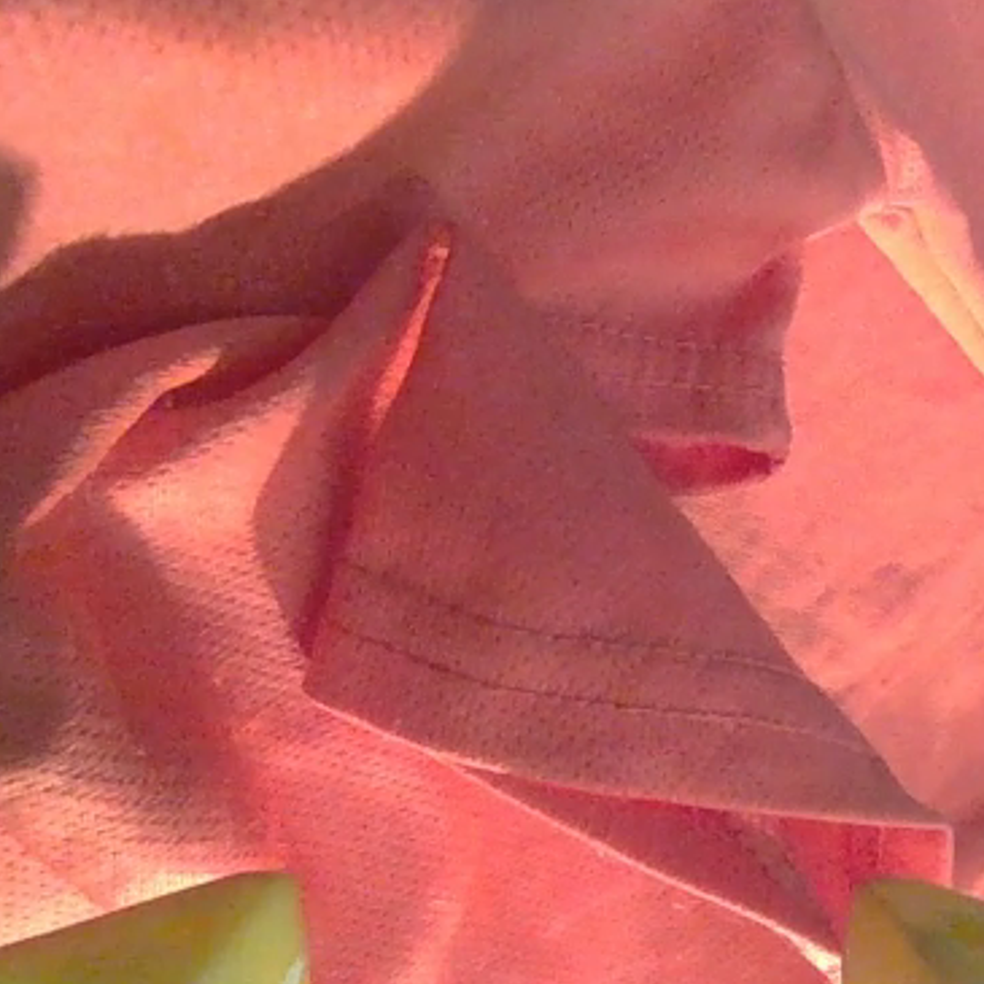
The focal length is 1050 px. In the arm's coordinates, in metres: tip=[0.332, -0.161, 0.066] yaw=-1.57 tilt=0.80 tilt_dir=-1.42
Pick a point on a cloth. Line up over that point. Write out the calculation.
Cloth: pixel (513, 597)
Where the gripper would land: (285, 731)
Error right in the picture ≈ 0.016 m
Error up in the picture ≈ 0.020 m
Picture right, in the arm's axes = (cos(yaw), sin(yaw)) = (cos(-1.57), sin(-1.57)) = (0.001, -1.000)
Picture up, in the arm's axes = (-sin(yaw), cos(yaw)) = (1.000, 0.001)
Move = error right × picture right + error up × picture up = 0.016 × (0.001, -1.000) + 0.020 × (1.000, 0.001) = (0.020, -0.016) m
Goal = tip + move = (0.332, -0.161) + (0.020, -0.016) = (0.352, -0.177) m
Length of the move = √(0.020² + (-0.016)²) = 0.026 m
Lined up already (within 0.02 m)? 0.026 ≥ 0.02, so no
